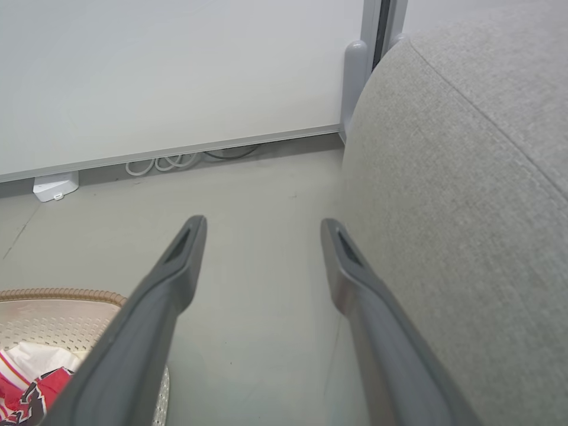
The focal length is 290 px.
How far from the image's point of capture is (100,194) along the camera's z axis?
2.097 ft

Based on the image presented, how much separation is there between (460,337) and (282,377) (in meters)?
0.29

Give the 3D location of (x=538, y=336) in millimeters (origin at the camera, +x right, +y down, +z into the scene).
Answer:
(98, 48, 112)

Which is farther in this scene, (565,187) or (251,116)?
(251,116)

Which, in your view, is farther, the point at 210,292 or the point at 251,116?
the point at 251,116

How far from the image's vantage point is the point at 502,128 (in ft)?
0.51

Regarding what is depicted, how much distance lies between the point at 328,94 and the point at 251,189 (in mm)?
245

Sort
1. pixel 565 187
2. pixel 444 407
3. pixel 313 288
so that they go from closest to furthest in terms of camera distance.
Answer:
1. pixel 444 407
2. pixel 565 187
3. pixel 313 288

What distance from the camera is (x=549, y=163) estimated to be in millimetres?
130

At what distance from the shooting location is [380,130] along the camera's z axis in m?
0.25

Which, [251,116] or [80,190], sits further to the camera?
[80,190]

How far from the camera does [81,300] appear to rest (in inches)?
12.01

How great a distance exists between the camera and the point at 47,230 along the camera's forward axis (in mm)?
574

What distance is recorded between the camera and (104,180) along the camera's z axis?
675 millimetres

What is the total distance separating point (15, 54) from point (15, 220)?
368 mm

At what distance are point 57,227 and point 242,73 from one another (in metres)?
0.50

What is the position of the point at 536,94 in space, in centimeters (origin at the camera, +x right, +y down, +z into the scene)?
(13.3, -6.2, 15.4)

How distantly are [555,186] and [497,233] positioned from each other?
0.03 meters

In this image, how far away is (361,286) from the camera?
0.08 m

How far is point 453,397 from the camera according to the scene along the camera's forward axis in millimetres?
55

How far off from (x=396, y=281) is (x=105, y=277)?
0.49 meters

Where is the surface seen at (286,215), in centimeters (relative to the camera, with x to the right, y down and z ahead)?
(0.3, 0.5, 56.7)

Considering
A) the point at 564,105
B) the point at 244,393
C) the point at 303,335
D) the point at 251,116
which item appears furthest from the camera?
the point at 251,116
